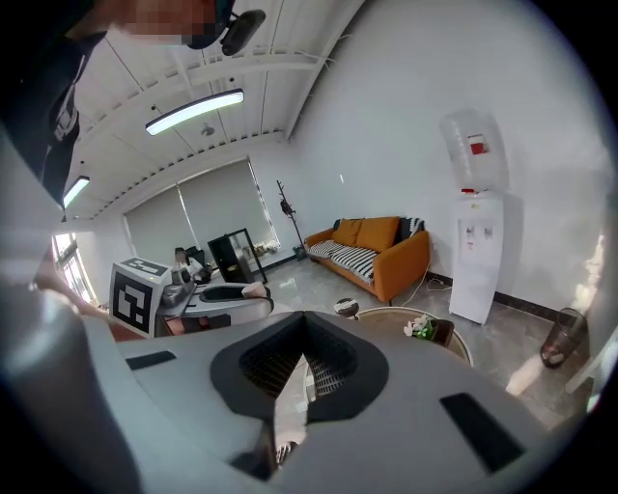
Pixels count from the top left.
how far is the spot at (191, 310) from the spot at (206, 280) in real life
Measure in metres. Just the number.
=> 3.01
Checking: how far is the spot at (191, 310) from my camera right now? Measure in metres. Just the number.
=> 0.12
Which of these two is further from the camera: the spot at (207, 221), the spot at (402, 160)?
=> spot at (207, 221)
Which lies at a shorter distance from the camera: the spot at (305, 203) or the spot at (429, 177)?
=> spot at (429, 177)
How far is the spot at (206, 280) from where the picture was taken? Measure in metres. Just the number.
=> 2.43
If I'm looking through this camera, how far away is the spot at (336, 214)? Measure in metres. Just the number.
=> 2.50
